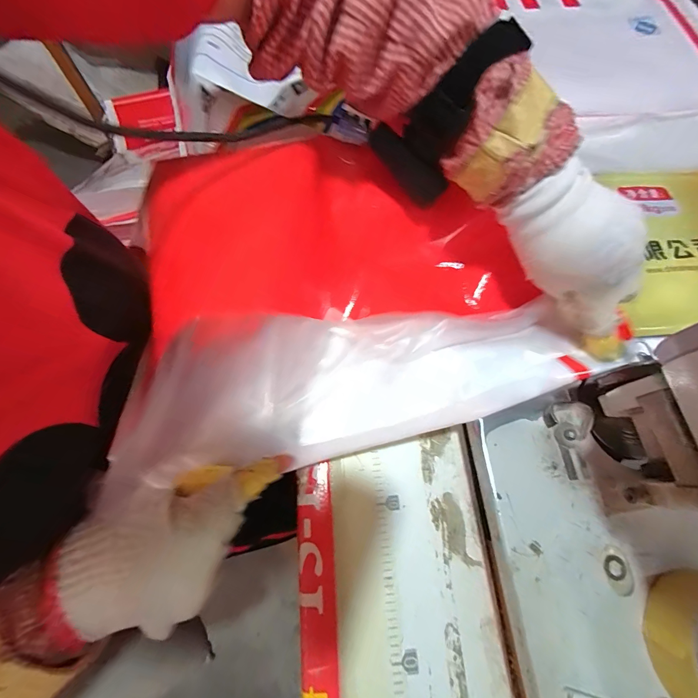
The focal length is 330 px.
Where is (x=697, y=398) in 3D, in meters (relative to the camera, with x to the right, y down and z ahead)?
(0.165, 0.023, 0.157)

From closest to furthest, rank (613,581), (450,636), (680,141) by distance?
(613,581)
(450,636)
(680,141)

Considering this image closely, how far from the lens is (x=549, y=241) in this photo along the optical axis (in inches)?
8.81

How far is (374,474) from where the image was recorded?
10.97 inches

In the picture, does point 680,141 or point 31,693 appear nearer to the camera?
point 31,693

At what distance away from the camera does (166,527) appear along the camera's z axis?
19.6cm

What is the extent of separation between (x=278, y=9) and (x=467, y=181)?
14.0 centimetres

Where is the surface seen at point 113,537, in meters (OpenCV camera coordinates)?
(-0.134, 0.107, 0.194)

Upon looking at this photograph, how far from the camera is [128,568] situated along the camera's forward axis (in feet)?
0.626

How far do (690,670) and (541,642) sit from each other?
0.069 m

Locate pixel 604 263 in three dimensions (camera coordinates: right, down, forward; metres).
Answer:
(0.165, -0.055, 0.214)

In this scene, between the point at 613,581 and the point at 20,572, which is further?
the point at 613,581

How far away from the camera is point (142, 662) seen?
0.386 m

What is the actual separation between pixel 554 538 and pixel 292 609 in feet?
2.765

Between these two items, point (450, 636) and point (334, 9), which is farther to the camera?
point (450, 636)

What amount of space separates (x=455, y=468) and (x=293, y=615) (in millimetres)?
791

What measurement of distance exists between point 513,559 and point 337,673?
0.465 feet

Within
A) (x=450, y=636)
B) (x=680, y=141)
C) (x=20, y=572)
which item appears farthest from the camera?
(x=680, y=141)

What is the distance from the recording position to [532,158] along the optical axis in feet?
0.639

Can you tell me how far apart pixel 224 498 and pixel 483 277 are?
0.265 meters

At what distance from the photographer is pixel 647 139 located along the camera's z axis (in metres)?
0.393

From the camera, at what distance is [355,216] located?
0.932ft

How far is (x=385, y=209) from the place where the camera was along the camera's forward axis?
0.287 m
